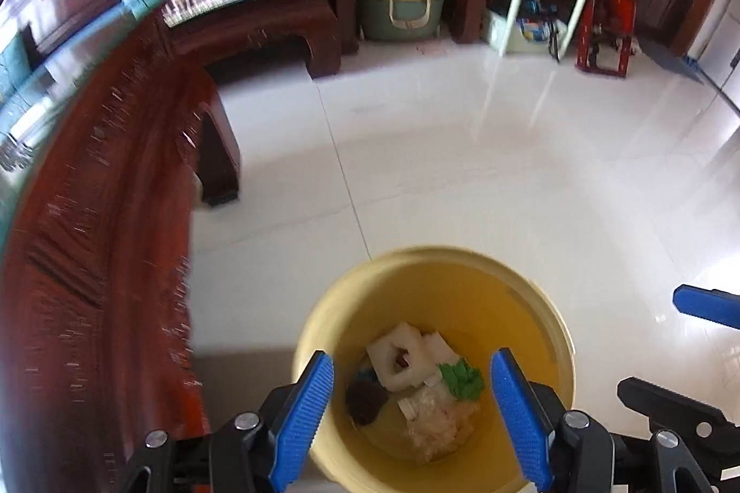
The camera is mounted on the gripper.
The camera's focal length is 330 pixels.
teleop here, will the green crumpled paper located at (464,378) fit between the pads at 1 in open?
no
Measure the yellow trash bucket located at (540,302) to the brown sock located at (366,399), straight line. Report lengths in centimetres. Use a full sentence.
The 3D distance between the yellow trash bucket located at (540,302) and the brown sock located at (366,399) comes to 31.7 cm.
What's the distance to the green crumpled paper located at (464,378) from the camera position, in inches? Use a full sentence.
The z-distance from the camera to the green crumpled paper located at (464,378) is 19.4 in.
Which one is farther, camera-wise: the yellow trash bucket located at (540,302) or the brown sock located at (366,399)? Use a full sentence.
Between the yellow trash bucket located at (540,302) and the brown sock located at (366,399), the greater distance from the camera belongs to the brown sock.
